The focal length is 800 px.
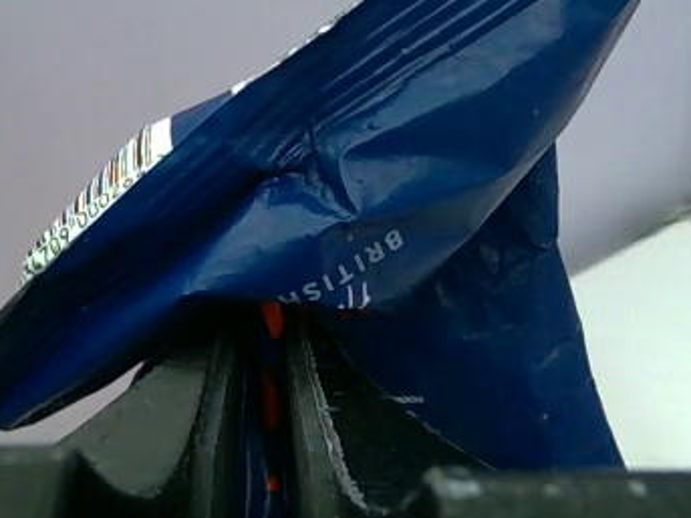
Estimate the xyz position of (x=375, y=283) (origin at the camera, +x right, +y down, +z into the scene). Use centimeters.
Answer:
(0.4, 0.3, 10.8)

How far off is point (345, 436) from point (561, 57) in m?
0.055

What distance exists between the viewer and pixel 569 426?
5.77 inches

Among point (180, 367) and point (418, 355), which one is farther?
point (418, 355)

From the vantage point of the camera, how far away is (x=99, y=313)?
0.113 m

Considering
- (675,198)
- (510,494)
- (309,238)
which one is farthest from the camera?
(675,198)

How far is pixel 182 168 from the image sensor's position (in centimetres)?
10.2

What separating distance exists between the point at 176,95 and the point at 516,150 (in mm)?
437

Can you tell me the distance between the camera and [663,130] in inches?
29.55

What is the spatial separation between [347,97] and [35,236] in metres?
0.474

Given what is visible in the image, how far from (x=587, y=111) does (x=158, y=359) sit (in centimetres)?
63.5

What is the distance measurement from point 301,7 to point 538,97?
0.438m

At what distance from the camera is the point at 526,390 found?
0.142m

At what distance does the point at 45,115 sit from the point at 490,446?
41.6 cm

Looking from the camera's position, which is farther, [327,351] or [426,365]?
[426,365]

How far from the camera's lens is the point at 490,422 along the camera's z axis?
0.464 feet

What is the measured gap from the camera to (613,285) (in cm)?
74.3

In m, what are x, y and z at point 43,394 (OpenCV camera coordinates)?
(-0.046, 0.021, 0.118)

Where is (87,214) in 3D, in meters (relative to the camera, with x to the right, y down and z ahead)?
(-0.037, -0.006, 0.110)

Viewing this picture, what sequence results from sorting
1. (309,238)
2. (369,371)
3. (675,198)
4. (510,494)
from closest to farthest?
(510,494) < (309,238) < (369,371) < (675,198)

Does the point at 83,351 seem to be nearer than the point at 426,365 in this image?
Yes

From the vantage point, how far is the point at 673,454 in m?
0.612

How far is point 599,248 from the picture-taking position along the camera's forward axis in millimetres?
813
